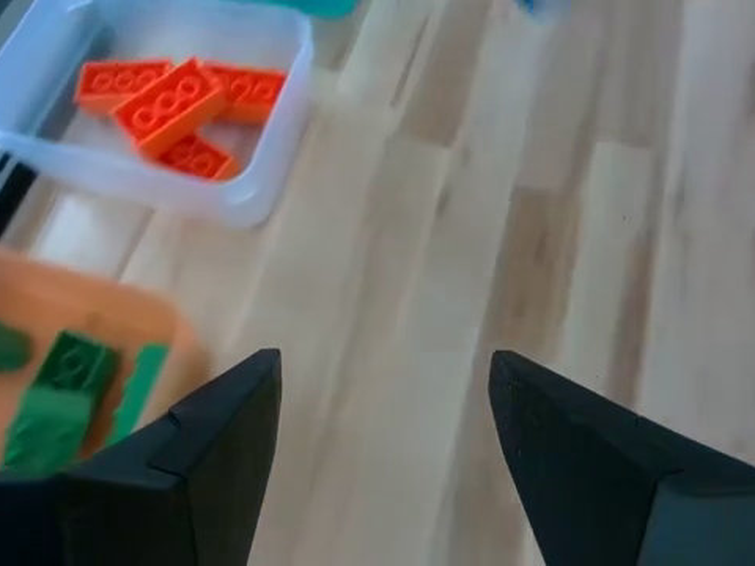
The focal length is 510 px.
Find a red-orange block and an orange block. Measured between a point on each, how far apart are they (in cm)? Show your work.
Red-orange block: pixel (252, 84), depth ≈ 33.4 cm
Orange block: pixel (181, 101), depth ≈ 31.6 cm
Difference across the image ≈ 4.5 cm
Depth difference = 33.4 - 31.6 = 1.8 cm
Total distance = √(difference across the image² + depth difference²) = √(4.5² + 1.8²) = 4.8 cm
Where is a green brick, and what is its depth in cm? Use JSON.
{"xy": [143, 362], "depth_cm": 26.4}
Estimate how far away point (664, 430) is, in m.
0.072
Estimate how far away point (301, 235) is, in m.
0.319
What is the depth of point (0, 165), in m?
0.340
